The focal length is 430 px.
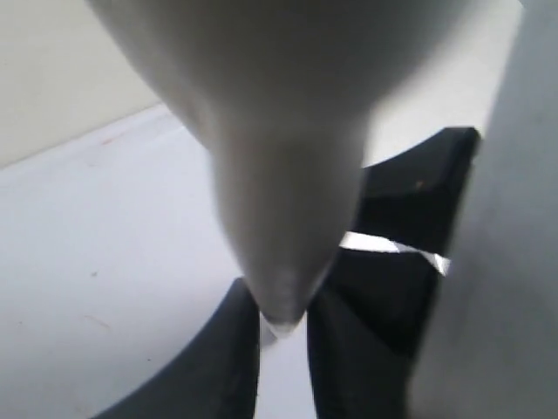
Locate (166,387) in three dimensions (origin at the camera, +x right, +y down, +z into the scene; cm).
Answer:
(-1.7, 3.1, 6.7)

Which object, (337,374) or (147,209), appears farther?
(147,209)

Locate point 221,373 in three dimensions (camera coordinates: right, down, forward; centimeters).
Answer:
(-0.9, 3.0, 7.1)

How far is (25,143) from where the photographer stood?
20.5 centimetres

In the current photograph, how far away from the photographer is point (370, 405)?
0.06 m

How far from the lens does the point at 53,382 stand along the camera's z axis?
0.17 m

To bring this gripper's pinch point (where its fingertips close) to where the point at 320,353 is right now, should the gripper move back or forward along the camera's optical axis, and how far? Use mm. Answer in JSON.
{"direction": "back", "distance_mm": 31}

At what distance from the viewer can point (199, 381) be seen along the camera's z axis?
0.226ft

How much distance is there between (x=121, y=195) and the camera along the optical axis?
0.702 ft

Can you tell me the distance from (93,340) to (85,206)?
6.2 centimetres

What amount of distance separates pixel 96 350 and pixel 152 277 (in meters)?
0.04

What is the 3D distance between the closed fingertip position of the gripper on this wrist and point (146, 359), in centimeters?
9.5

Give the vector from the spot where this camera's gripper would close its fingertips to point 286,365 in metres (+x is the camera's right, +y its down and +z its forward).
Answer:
(0.003, 0.054, 0.092)

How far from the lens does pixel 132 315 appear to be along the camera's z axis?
18.9cm

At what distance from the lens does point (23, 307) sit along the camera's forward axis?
17.2 cm

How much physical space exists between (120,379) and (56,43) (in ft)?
0.60

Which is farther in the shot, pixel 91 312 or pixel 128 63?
pixel 128 63

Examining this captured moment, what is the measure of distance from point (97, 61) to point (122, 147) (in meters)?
0.06

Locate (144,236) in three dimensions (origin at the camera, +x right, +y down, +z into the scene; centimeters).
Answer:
(-6.5, 2.2, 20.9)

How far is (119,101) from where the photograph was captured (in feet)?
0.79

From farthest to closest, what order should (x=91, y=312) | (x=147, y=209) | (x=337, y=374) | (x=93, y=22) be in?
(x=93, y=22) > (x=147, y=209) > (x=91, y=312) > (x=337, y=374)

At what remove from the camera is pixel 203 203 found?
0.23 metres

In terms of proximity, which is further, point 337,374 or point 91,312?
point 91,312

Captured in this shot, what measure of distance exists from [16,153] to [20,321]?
0.08 m

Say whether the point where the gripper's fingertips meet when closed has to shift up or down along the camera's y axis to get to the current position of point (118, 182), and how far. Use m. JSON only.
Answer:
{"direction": "up", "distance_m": 0.036}

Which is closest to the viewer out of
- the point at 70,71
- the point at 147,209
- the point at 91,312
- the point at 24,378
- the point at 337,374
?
the point at 337,374

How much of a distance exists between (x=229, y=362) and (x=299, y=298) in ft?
0.12
